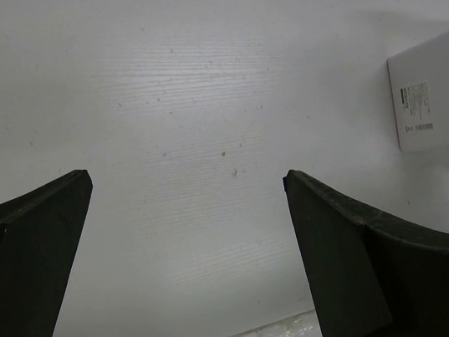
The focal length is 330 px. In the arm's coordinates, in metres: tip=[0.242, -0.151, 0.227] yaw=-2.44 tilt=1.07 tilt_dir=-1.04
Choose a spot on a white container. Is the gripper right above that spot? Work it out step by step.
White container: at (427, 73)
Spot straight below the gripper: (138, 185)
Offset right in the picture ≈ 0.361 m
Offset up in the picture ≈ 0.140 m
Picture right, in the arm's axes = (cos(yaw), sin(yaw)) = (cos(-2.44), sin(-2.44)) = (-0.764, -0.645)
Picture up, in the arm's axes = (-sin(yaw), cos(yaw)) = (0.645, -0.764)
Move = offset right × picture right + offset up × picture up = 0.361 × (-0.764, -0.645) + 0.140 × (0.645, -0.764) = (-0.186, -0.340) m
New position = tip + move = (0.242, -0.151) + (-0.186, -0.340) = (0.056, -0.491) m
Length of the move = √((-0.186)² + (-0.340)²) = 0.388 m
Lined up (within 0.02 m)? 0.388 ≥ 0.02, so no
